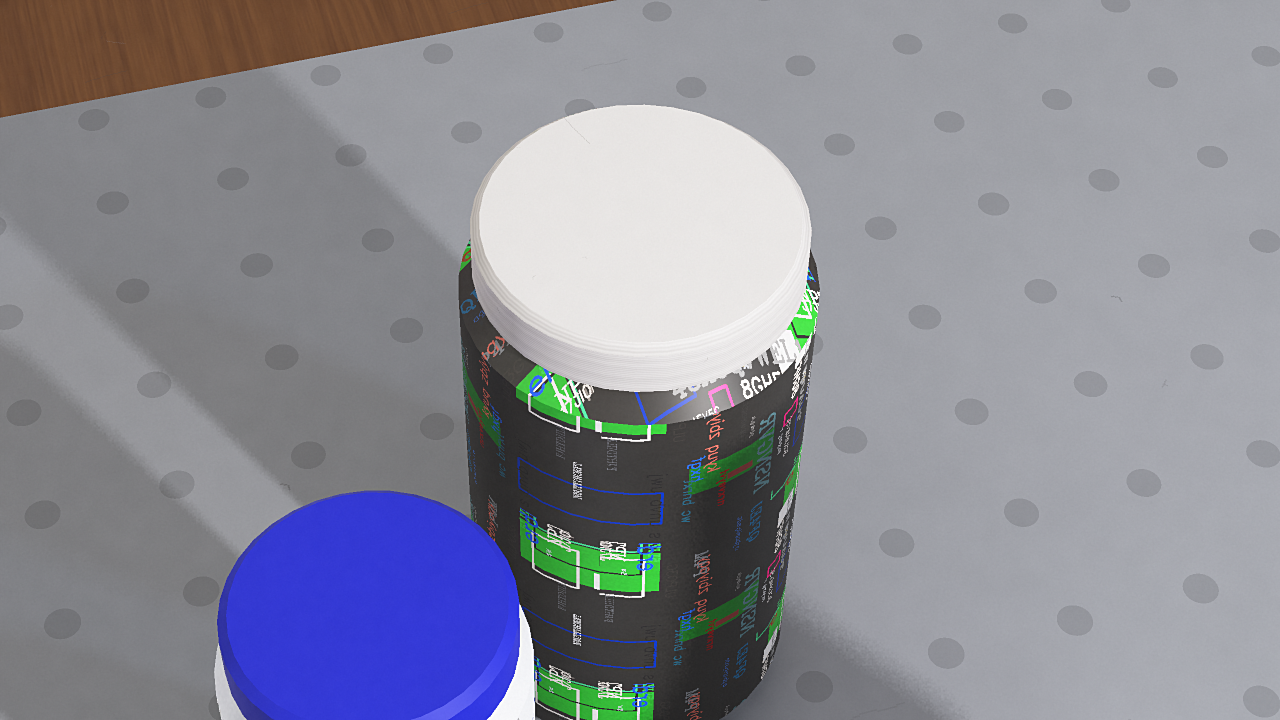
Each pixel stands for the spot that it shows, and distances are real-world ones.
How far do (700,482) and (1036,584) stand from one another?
0.151 m

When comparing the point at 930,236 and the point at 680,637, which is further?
the point at 930,236

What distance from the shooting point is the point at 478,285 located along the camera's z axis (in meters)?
0.499

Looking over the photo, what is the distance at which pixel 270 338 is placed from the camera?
67.5cm

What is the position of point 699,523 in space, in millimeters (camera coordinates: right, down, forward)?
(13, 35, 523)

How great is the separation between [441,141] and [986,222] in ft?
0.535

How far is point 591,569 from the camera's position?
0.534 m

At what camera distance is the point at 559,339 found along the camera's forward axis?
48.2 centimetres

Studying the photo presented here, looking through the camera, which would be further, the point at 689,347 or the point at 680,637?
the point at 680,637

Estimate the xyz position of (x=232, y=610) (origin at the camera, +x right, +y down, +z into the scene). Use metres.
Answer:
(-0.080, 0.049, 0.476)

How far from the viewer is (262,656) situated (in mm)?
470

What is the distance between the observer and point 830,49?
0.754m

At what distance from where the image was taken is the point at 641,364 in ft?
1.581

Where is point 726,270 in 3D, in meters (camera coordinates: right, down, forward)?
(0.018, -0.018, 0.492)

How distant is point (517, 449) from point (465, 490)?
0.434 ft

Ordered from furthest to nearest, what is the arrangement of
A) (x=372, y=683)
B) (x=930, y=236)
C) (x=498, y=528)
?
(x=930, y=236), (x=498, y=528), (x=372, y=683)

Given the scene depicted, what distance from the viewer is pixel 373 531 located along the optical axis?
0.489 m

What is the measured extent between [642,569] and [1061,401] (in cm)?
18.1

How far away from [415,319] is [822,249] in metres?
0.119

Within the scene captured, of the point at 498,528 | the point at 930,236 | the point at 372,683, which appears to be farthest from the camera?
the point at 930,236

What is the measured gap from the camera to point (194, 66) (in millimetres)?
1651

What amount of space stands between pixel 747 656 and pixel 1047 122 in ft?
0.761

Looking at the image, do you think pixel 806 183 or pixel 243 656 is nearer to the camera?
pixel 243 656
